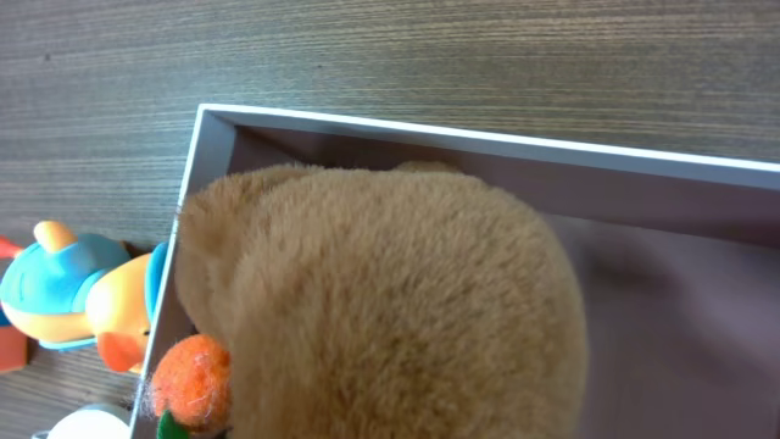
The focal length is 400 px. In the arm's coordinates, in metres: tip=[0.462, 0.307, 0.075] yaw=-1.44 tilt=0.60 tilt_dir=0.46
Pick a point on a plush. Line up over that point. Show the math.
Plush: pixel (378, 284)
Spot straight below the gripper: (385, 363)
Offset right in the picture ≈ 0.008 m
Offset up in the picture ≈ 0.019 m
Picture right, in the arm's axes = (cos(yaw), sin(yaw)) = (cos(-1.44), sin(-1.44)) = (0.130, -0.991)
Picture up, in the arm's axes = (-sin(yaw), cos(yaw)) = (0.991, 0.130)
Move = offset right · picture right + offset up · picture up = 0.008 · (0.130, -0.991) + 0.019 · (0.991, 0.130) = (0.020, -0.005) m
Goal = tip + move = (0.462, 0.307) + (0.020, -0.005) = (0.482, 0.302) m
Distance to move = √(0.020² + (-0.005)²) = 0.021 m
Lined up to begin with (within 0.02 m)? 0.021 ≥ 0.02, so no
